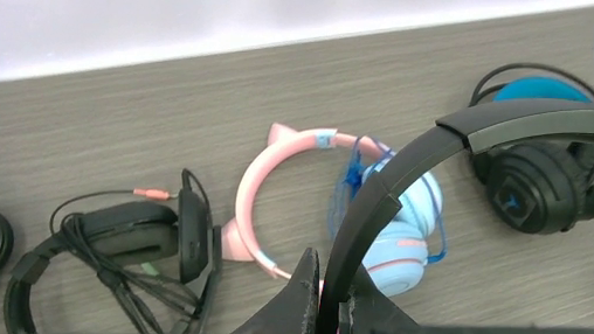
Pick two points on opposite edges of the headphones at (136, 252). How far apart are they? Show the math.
Actual size ≈ 16.1 cm
Edges: (25, 253), (218, 252)
Size in pixels = √((218 − 25)² + (253 − 252)²) = 193 px
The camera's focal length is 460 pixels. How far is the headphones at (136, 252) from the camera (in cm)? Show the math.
Distance = focal length × actual size ÷ size in pixels = 460 × 16.1 ÷ 193 = 38.4 cm
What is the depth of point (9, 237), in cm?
40.7
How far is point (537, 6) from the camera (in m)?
0.674
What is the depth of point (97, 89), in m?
0.529
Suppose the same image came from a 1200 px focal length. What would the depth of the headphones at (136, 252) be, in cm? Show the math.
Distance = focal length × actual size ÷ size in pixels = 1200 × 16.1 ÷ 193 = 100.1 cm
